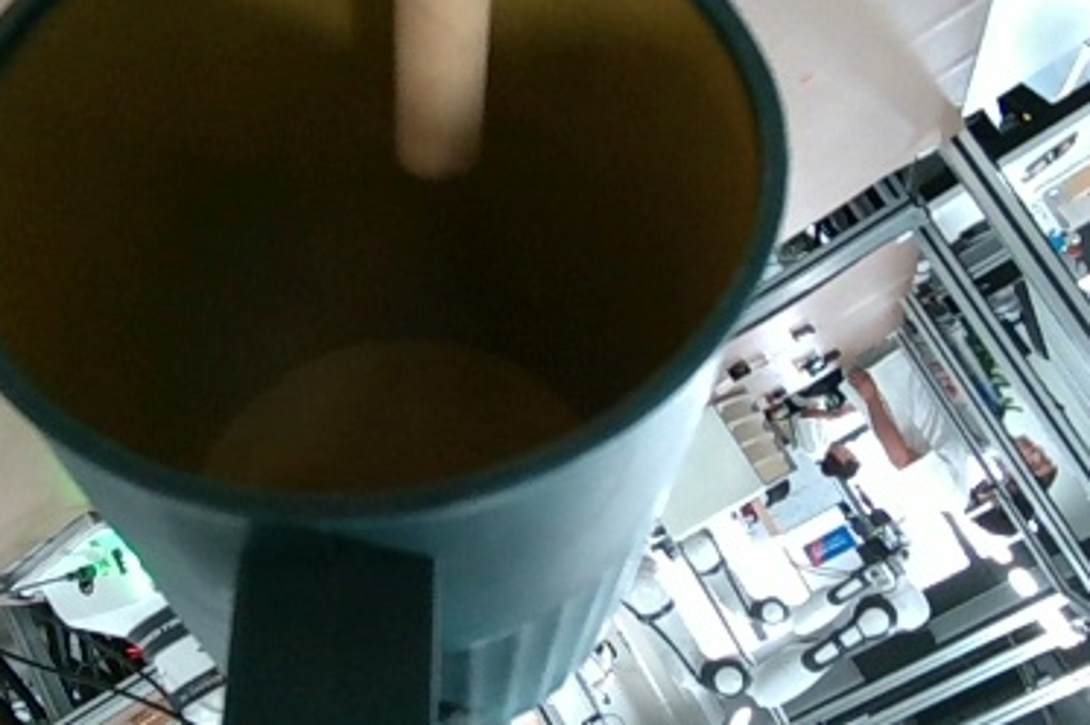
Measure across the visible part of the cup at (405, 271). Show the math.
Real span ≈ 7.8 cm
Edges: (60, 455), (769, 78)
Span in pixels = sqrt((769 - 60)^2 + (455 - 78)^2) = 803 px
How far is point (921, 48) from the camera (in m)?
1.13
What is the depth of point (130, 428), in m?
0.15
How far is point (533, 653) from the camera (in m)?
0.14
